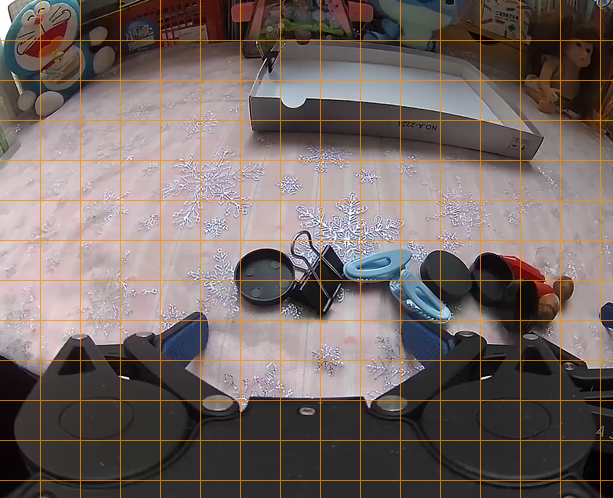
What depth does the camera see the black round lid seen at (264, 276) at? 0.16 m
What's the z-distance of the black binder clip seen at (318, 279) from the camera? 0.15 m
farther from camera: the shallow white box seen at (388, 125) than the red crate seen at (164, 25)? nope
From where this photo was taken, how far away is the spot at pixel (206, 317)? 0.15 m
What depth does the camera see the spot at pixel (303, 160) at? 0.23 m
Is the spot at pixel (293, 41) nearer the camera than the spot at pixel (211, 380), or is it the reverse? the spot at pixel (211, 380)
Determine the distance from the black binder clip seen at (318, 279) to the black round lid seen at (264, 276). 0.03 m
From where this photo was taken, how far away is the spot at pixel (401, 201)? 0.20 m
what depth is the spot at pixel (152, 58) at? 0.42 m
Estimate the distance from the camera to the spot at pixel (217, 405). 0.06 m
